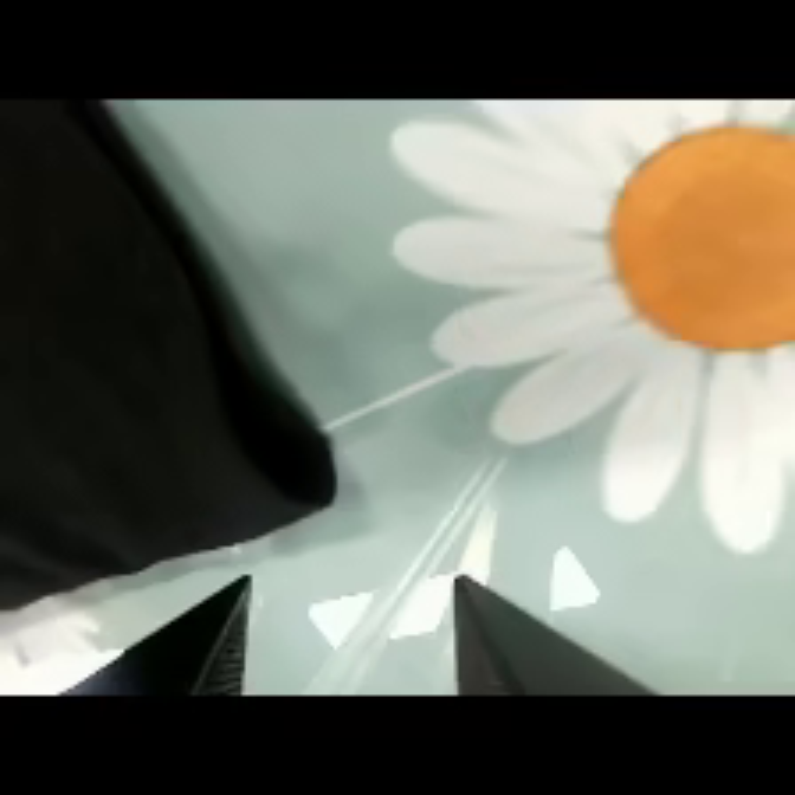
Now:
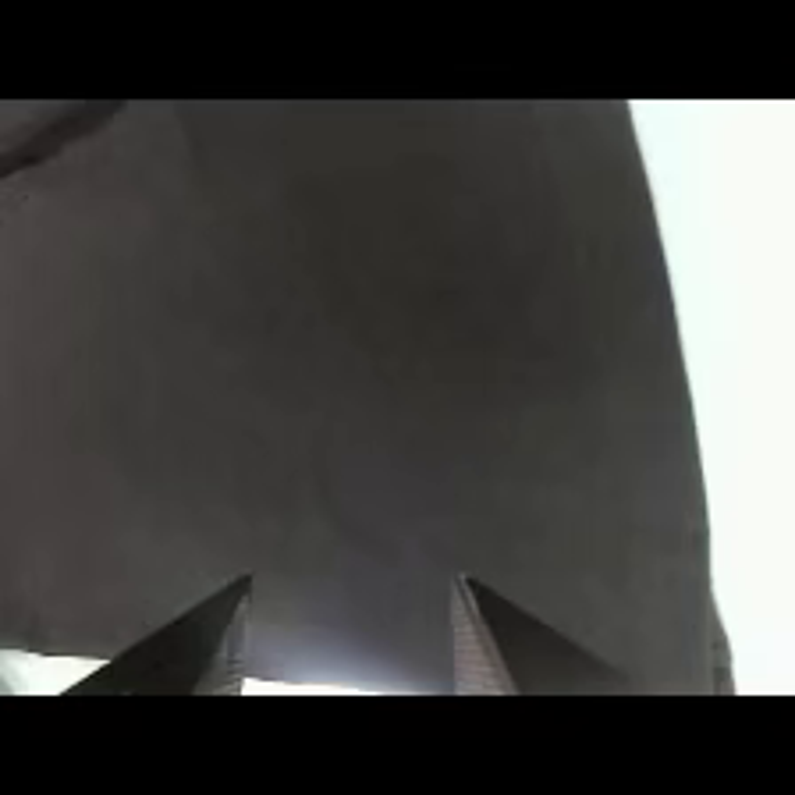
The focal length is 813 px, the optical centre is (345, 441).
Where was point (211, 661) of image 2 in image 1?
on the gripper
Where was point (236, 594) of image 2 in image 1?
on the gripper
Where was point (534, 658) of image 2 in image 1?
on the gripper
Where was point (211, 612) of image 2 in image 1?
on the gripper
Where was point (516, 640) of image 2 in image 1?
on the gripper
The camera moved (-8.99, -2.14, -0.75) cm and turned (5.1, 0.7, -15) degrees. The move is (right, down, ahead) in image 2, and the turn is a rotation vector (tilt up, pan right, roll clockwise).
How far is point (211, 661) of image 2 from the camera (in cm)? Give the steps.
Match in image 1: it moves with the camera, so can't triangulate
Depth by eye ≈ 15.3 cm
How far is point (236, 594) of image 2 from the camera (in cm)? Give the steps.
Match in image 1: it moves with the camera, so can't triangulate
Depth by eye ≈ 17.9 cm
